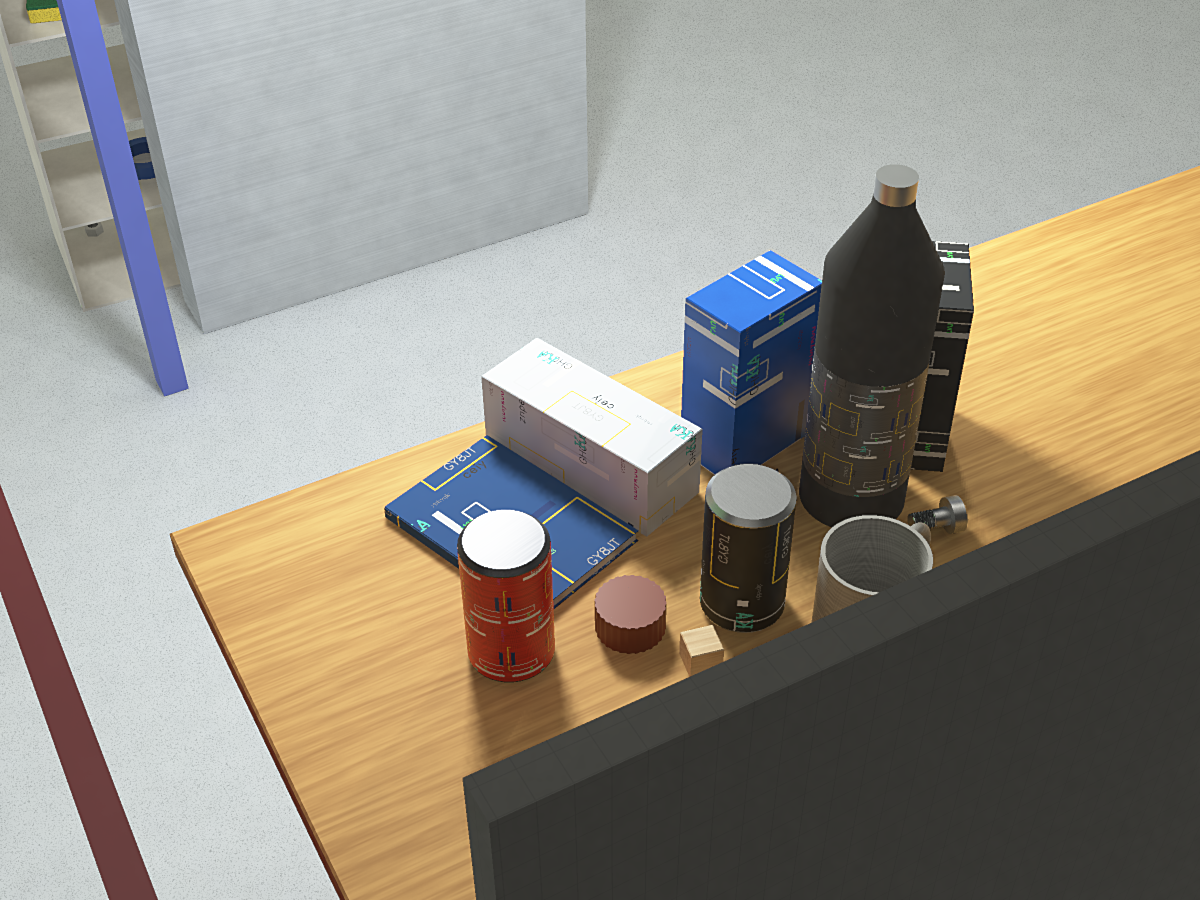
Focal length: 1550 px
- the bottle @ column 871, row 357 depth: 1.14 m
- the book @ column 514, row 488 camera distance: 1.29 m
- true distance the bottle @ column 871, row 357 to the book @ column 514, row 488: 0.32 m
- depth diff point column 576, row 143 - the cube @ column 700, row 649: 1.89 m
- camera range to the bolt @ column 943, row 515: 1.25 m
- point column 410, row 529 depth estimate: 1.26 m
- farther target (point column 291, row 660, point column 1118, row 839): point column 291, row 660
